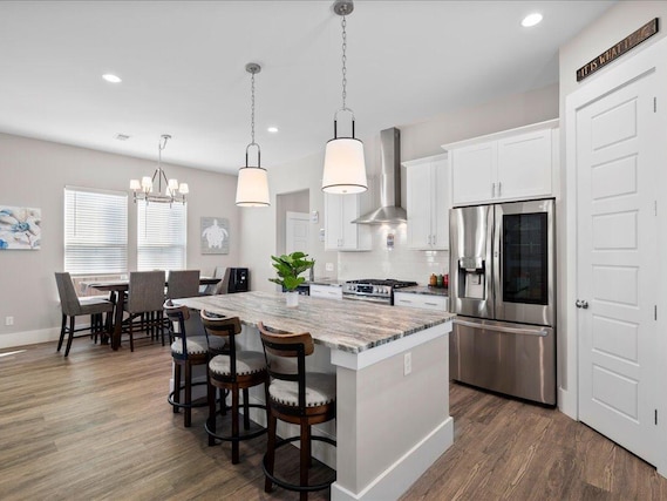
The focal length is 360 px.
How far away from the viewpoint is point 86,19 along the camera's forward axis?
244 cm

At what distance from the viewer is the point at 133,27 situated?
8.38ft

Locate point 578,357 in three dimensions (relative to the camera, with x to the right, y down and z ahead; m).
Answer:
(1.87, 0.81, 2.84)

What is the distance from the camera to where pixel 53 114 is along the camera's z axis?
4.10 m

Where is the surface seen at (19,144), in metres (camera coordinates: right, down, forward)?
(-4.38, -1.47, 4.86)

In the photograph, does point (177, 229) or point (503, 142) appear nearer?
point (503, 142)

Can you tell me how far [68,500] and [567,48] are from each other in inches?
176

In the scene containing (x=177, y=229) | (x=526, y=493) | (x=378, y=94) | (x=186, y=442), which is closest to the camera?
(x=526, y=493)

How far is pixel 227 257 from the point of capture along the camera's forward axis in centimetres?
724

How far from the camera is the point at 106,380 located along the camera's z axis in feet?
11.9

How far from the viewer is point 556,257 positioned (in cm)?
305

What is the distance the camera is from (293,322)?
2.20 metres

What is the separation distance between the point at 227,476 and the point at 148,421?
1048 mm

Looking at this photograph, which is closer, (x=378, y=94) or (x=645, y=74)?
(x=645, y=74)

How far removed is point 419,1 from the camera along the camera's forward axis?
2.39 m

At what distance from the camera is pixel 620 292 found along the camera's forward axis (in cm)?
249

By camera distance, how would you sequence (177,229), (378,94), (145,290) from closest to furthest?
(378,94) → (145,290) → (177,229)

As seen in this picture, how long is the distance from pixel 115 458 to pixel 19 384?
2.13 metres

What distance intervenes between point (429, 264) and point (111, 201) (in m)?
5.02

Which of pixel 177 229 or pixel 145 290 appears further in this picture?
pixel 177 229

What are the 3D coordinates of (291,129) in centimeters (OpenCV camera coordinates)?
(-57, -161, 480)

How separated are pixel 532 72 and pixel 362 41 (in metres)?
1.67

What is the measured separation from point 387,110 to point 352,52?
137cm
